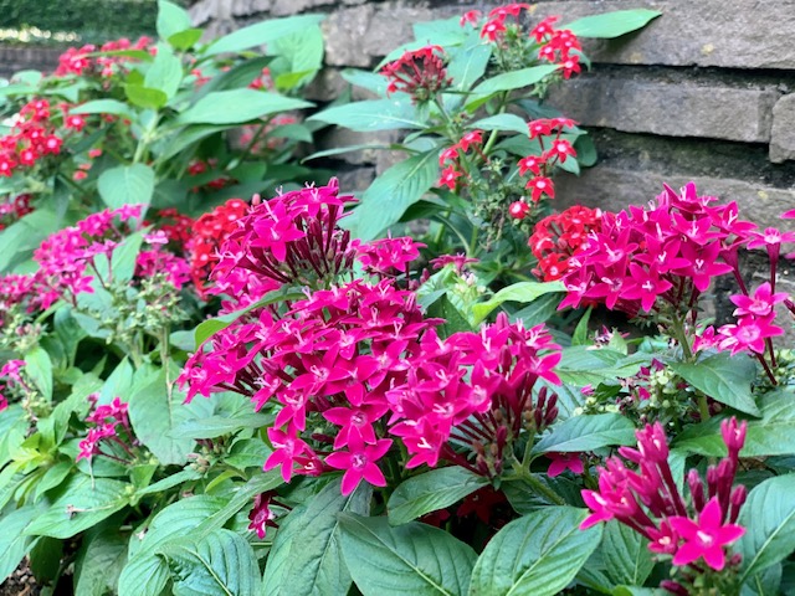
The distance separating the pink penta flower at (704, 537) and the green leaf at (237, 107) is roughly 55 centimetres.
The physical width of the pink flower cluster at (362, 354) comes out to 11 centimetres.
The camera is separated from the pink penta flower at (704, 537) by 33 centimetres.
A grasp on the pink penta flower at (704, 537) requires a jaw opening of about 2 centimetres.
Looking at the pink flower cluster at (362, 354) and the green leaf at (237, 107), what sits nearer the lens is the pink flower cluster.
